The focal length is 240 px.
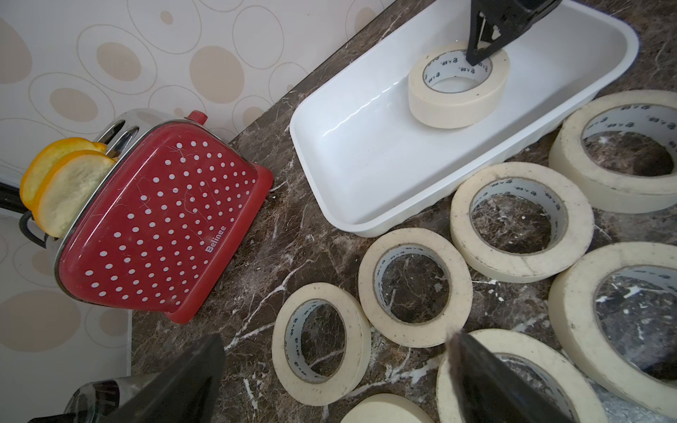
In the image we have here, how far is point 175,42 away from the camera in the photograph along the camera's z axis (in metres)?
0.436

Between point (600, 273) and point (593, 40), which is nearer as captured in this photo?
point (600, 273)

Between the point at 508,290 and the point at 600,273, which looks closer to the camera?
the point at 600,273

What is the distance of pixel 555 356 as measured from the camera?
190 mm

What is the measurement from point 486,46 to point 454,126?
0.316 feet

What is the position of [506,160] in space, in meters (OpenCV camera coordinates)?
(0.210, -0.059, 0.293)

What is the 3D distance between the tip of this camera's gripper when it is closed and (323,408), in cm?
23.9

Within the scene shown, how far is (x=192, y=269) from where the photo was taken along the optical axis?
1.173 ft

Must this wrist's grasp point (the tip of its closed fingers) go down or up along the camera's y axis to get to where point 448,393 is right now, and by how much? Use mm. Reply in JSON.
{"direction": "down", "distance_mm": 98}

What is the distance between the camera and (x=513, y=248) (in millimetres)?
259

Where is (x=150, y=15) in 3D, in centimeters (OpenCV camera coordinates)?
(-31.4, -31.0, 40.1)

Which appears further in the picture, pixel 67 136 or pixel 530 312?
pixel 67 136

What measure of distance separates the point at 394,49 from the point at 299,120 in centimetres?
18.1

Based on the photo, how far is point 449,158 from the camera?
0.323 m

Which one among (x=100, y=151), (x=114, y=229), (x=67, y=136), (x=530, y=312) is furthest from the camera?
(x=67, y=136)

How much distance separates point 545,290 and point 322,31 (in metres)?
0.589

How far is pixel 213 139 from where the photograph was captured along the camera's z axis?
33.2cm

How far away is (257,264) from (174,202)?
5.77 inches

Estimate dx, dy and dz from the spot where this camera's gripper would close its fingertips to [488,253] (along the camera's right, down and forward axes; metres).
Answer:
(0.150, -0.012, 0.139)

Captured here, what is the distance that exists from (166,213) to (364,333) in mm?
281

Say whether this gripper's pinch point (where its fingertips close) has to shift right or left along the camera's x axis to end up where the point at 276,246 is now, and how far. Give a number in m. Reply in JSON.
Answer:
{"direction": "left", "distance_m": 0.096}

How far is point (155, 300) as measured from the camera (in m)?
0.332

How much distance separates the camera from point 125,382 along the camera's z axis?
303 mm

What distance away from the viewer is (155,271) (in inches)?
12.54

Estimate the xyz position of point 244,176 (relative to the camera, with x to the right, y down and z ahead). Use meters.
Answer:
(-0.147, -0.052, 0.383)

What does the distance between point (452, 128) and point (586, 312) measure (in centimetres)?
24.1

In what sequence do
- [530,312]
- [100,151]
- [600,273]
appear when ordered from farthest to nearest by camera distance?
[100,151] → [530,312] → [600,273]
